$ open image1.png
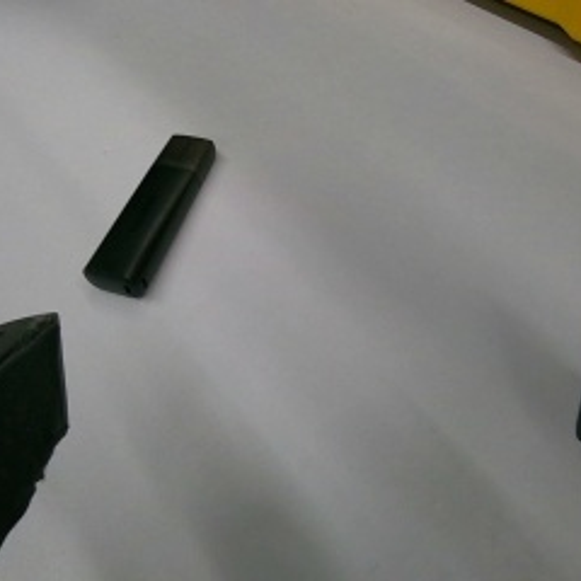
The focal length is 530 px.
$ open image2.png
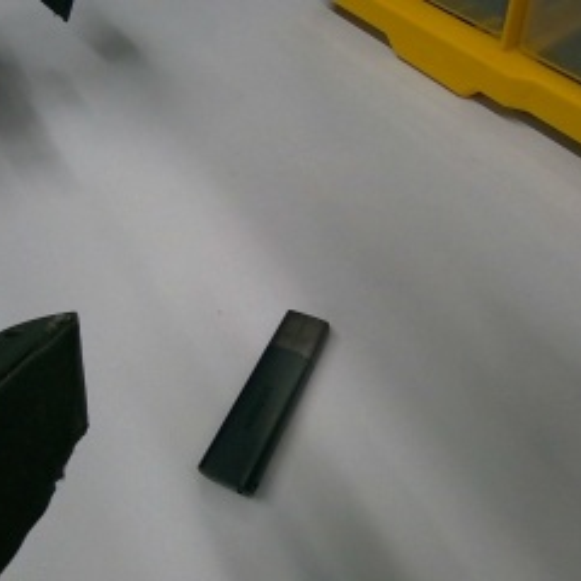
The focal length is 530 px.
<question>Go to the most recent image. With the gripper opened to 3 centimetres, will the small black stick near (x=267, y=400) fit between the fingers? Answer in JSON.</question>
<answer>{"value": true}</answer>
